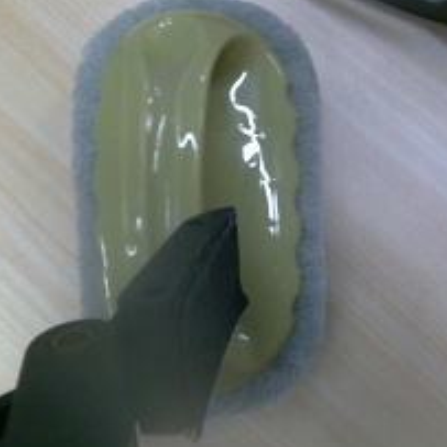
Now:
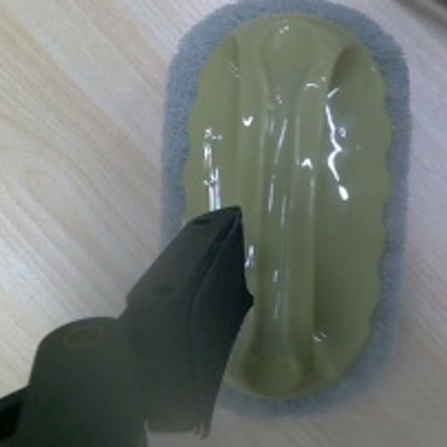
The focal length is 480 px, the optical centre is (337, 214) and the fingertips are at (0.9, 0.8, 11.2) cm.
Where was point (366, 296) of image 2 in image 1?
[285, 285]
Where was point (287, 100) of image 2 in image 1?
[166, 92]
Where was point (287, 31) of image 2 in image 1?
[168, 25]
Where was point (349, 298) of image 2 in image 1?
[263, 287]
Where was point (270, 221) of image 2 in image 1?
[156, 215]
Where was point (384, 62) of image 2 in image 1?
[284, 52]
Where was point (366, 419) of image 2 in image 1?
[308, 413]
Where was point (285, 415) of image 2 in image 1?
[220, 413]
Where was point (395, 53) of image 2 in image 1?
[295, 42]
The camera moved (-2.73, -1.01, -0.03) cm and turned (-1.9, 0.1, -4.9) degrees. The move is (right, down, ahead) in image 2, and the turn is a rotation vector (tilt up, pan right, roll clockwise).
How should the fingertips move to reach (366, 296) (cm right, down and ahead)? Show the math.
In image 1: (285, 285)
Lens distortion: small
Without the rotation = (285, 285) rotated by (1.9, -0.1, 4.9) degrees = (279, 264)
Parallax in x = 279 − 366 = -87 px
Pixels from centre = 279 − 337 = -58 px
Depth = (focal length × move right − pixels from centre × move ahead) / parallax = (480 × (-2.73) − (-58) × (-0.03)) / (-87) = (-1310.4 − 1.74) / (-87) = -1312.14 / (-87) = 15.1 cm
Right of the camera = (x − centre x) × depth / focal length = (366 − 337) × 15.1 / 480 = 0.9 cm
Down from the camera = (y − centre y) × depth / focal length = (296 − 214) × 15.1 / 480 = 2.6 cm
From the fingertips = (right, down, depth) − fingertips = (0.9, 2.6, 15.1) − (0.9, 0.8, 11.2) = (0.0, 1.8, 3.9) cm
Between the fingers? no
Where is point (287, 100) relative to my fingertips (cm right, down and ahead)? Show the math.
In image 1: (166, 92)
Lens distortion: small
Without the rotation = (166, 92) rotated by (1.9, -0.1, 4.9) degrees = (175, 60)
Parallax in x = 175 − 287 = -112 px
Pixels from centre = 175 − 337 = -162 px
Depth = (focal length × move right − pixels from centre × move ahead) / parallax = (480 × (-2.73) − (-162) × (-0.03)) / (-112) = (-1310.4 − 4.86) / (-112) = -1315.26 / (-112) = 11.7 cm
Right of the camera = (x − centre x) × depth / focal length = (287 − 337) × 11.7 / 480 = -1.2 cm
Down from the camera = (y − centre y) × depth / focal length = (100 − 214) × 11.7 / 480 = -2.8 cm
From the fingertips = (right, down, depth) − fingertips = (-1.2, -2.8, 11.7) − (0.9, 0.8, 11.2) = (-2.1, -3.6, 0.5) cm
Between the fingers? no
